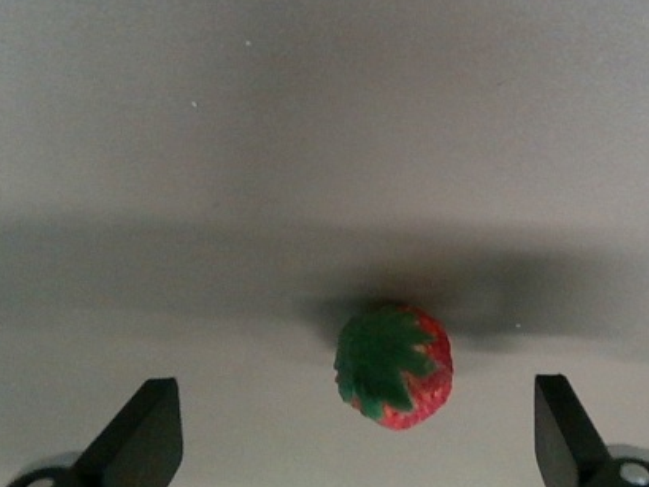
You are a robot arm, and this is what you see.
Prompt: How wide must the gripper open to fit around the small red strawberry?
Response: ~1.2 inches

